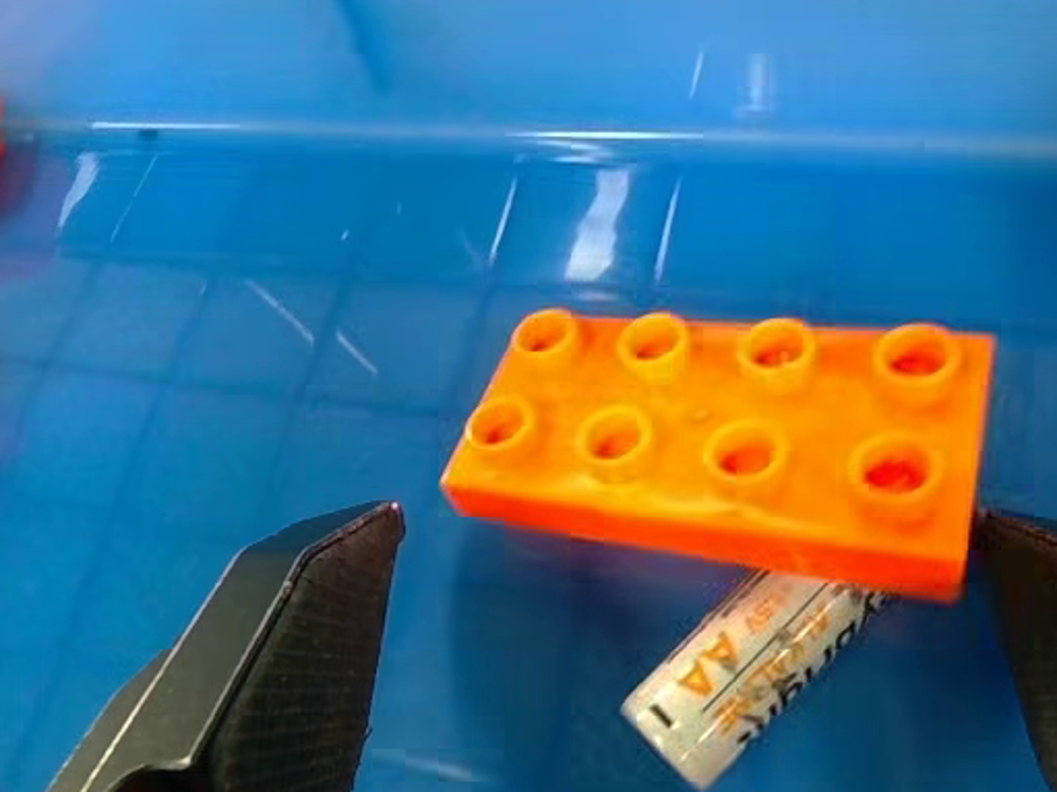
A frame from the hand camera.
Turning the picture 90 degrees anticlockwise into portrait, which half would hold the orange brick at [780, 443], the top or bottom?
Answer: top
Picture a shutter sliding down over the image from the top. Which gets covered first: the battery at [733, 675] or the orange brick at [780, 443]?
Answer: the orange brick
